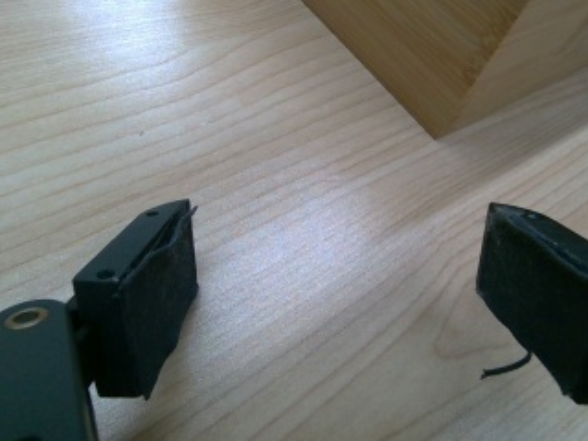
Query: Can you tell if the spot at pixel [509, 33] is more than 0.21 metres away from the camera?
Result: no
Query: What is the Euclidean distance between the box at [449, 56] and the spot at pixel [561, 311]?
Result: 0.089 metres
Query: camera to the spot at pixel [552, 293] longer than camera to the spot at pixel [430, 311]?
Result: no
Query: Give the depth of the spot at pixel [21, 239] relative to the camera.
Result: 0.106 metres
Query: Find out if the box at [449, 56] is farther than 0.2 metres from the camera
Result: no
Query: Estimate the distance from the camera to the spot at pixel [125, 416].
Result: 0.090 metres
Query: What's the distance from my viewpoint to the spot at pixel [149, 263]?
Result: 0.069 metres
